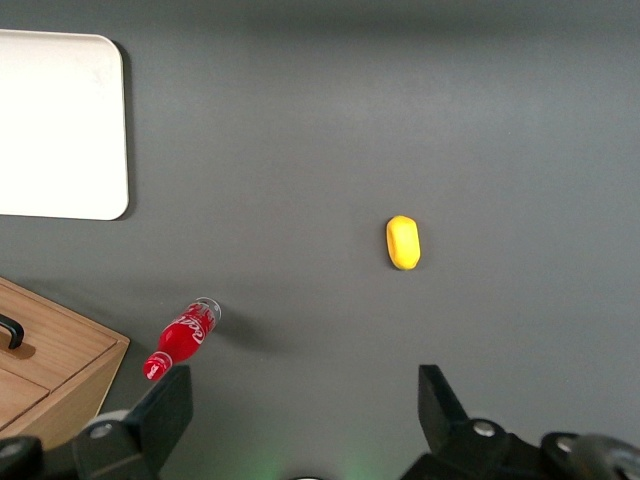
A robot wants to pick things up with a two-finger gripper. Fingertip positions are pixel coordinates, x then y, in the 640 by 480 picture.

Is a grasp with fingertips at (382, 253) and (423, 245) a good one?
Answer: Yes

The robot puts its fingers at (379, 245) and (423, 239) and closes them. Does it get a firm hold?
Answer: Yes

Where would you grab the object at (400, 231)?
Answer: [[380, 243], [422, 237]]

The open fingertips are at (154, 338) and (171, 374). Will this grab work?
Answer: Yes

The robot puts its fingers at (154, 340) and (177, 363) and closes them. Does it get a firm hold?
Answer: Yes

